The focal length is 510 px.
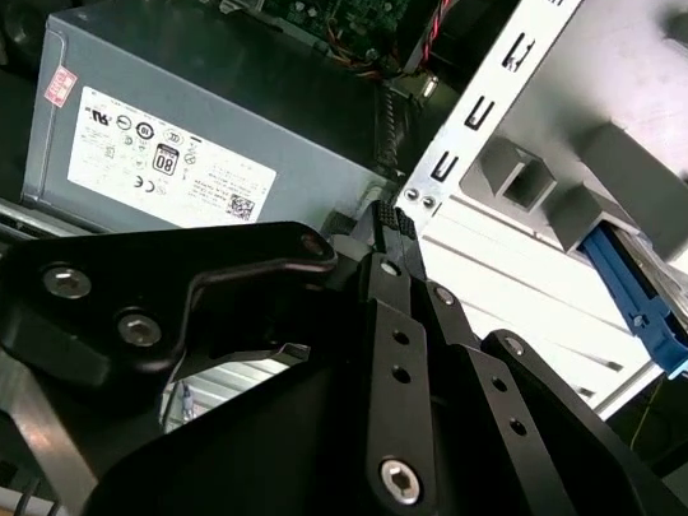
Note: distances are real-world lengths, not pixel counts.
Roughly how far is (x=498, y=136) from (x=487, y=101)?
0.191 meters

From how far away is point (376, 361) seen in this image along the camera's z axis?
0.084 metres

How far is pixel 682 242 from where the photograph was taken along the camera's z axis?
0.227m

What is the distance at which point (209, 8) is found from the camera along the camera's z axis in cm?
27.4

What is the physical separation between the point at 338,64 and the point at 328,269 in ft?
0.752

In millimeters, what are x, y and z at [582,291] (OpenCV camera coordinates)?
(202, 28, 418)

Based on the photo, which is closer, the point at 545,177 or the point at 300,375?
the point at 300,375

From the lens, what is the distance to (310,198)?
20.9cm

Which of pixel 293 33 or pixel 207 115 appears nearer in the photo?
pixel 207 115

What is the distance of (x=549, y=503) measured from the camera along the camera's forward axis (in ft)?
0.225

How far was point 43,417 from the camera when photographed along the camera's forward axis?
69 mm

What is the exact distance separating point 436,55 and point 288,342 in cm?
11.8

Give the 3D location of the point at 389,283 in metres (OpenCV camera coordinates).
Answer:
(0.011, 0.006, 0.120)

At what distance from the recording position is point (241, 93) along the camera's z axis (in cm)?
20.1

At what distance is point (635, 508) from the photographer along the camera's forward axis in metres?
0.081

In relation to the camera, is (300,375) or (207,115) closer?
(300,375)

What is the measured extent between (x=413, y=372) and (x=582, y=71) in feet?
1.006
